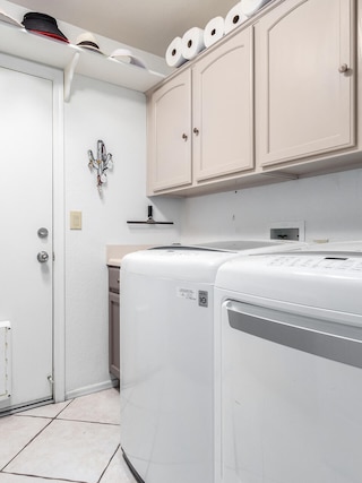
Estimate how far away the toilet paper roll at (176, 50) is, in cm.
195.4
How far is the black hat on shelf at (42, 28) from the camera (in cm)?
171.3
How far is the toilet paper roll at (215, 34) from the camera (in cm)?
171.5
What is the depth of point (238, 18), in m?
1.60
